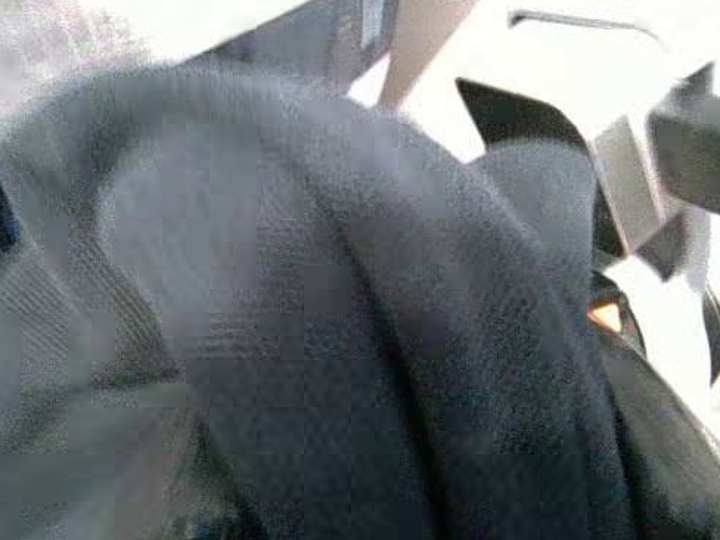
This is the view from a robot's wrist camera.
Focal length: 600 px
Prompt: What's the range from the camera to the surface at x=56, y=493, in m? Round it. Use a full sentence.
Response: The depth of the surface at x=56, y=493 is 0.09 meters.

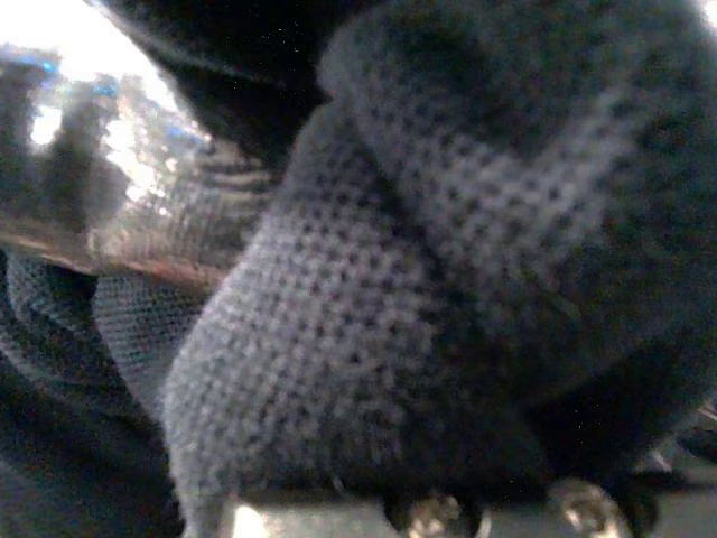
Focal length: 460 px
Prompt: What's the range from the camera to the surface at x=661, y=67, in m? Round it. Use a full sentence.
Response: The depth of the surface at x=661, y=67 is 0.06 meters.

